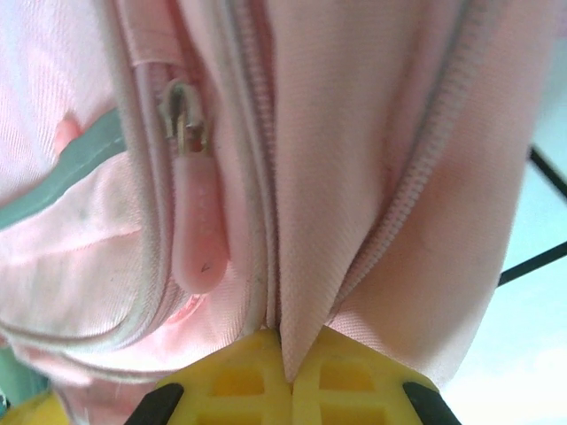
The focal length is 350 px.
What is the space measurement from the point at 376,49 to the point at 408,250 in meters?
0.058

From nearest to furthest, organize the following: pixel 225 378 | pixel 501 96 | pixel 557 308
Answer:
pixel 225 378
pixel 501 96
pixel 557 308

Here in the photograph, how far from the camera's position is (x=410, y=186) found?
0.096 metres

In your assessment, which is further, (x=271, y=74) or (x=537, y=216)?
(x=537, y=216)

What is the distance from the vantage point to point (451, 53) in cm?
8.7

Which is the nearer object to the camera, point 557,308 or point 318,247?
point 318,247

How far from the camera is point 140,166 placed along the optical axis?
0.375ft

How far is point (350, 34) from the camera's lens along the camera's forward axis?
0.079 m

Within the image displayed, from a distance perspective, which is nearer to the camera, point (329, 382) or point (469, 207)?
point (329, 382)

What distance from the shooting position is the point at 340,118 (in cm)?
8.3

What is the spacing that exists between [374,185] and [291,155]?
0.024m

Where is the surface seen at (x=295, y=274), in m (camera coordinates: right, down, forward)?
(0.003, 0.014, 0.083)

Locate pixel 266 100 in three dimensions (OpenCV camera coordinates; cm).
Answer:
(-0.4, -3.1, 9.3)

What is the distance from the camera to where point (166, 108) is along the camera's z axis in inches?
4.44

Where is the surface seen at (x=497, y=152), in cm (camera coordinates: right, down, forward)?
(6.1, -1.8, 9.9)

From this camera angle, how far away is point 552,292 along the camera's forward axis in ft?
0.380

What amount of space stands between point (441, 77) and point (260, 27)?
0.157 feet

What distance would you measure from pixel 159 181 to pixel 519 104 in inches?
4.35

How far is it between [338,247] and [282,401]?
37 mm

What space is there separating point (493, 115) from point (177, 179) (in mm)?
97

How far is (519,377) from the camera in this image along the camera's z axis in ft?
0.420

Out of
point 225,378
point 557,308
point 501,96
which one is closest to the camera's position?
point 225,378

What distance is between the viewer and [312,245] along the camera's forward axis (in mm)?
83
